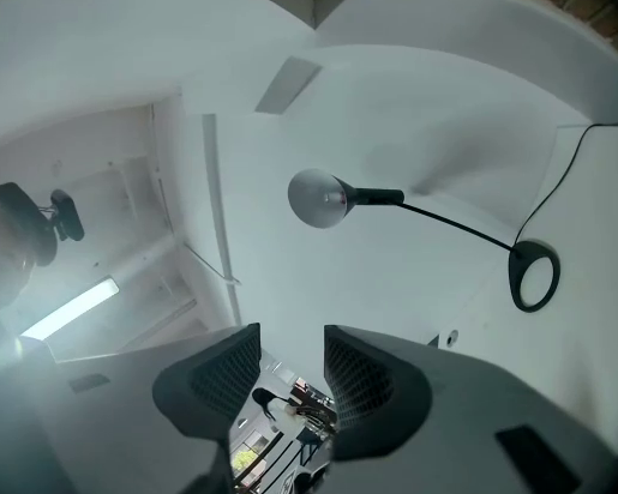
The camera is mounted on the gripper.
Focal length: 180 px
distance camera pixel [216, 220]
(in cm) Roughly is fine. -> About 104 cm.
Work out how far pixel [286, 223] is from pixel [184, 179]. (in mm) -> About 880 mm.
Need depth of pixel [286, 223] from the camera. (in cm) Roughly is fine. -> About 78 cm.
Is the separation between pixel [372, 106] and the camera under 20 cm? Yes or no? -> No.
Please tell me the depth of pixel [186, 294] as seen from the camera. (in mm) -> About 2294 mm.
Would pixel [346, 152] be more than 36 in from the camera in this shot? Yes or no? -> No.
